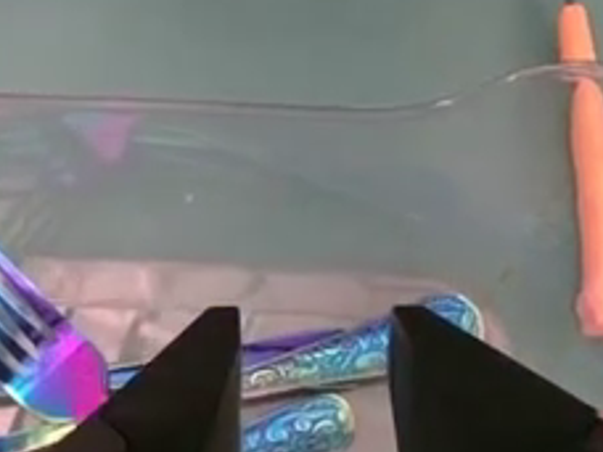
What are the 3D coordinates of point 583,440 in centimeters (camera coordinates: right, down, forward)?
(2.3, 1.7, 7.2)

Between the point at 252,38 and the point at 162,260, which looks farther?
the point at 252,38

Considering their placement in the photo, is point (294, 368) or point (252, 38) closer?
point (294, 368)

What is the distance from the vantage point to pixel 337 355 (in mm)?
249

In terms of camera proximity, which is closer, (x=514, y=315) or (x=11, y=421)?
(x=11, y=421)

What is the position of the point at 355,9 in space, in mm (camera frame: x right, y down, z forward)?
(18, -76, 300)

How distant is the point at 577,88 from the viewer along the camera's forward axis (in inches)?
11.52

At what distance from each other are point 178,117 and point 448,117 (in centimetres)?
8.9

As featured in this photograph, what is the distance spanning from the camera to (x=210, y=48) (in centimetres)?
28.9

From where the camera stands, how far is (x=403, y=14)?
0.301m

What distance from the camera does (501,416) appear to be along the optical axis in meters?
0.077

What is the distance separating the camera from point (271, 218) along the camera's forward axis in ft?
0.884

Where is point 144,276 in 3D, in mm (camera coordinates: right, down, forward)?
(-48, 15, 258)

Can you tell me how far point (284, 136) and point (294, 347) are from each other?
71 mm

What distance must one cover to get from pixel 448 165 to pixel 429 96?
0.026 metres

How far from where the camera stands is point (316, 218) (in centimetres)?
27.1

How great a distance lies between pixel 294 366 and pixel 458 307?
52 millimetres

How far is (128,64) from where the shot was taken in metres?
0.284

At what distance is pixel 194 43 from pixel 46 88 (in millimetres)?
52

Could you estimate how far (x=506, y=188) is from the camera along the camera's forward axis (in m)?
0.280

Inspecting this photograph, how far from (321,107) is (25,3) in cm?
11.0
